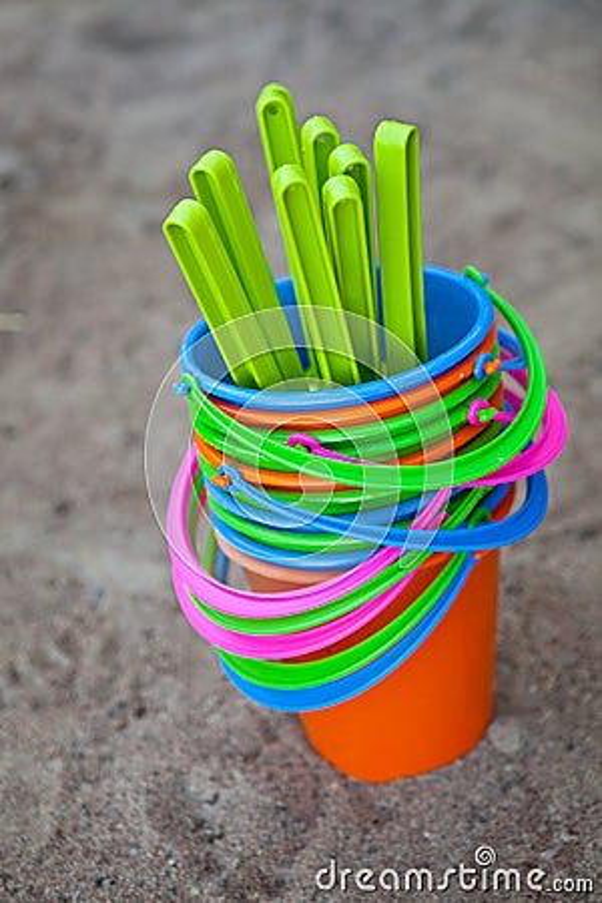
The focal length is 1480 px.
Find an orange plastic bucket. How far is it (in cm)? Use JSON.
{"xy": [418, 687], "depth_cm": 71.6}
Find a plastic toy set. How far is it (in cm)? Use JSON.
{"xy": [368, 514], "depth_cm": 64.3}
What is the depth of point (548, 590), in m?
0.859
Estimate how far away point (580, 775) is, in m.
0.741
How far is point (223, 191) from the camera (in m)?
0.641
